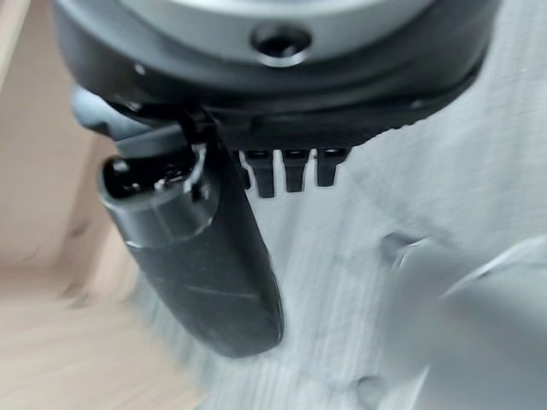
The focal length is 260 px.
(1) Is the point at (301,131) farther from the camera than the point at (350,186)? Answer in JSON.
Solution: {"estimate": false}
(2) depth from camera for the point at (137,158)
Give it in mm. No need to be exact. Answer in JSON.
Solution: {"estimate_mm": 65}
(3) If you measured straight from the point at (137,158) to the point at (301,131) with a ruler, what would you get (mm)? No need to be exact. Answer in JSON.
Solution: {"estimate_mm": 43}
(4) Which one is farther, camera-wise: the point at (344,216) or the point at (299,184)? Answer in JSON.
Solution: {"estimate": "point at (344,216)"}
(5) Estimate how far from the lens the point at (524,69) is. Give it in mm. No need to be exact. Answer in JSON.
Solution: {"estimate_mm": 494}
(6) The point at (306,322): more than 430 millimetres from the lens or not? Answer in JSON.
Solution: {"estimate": true}
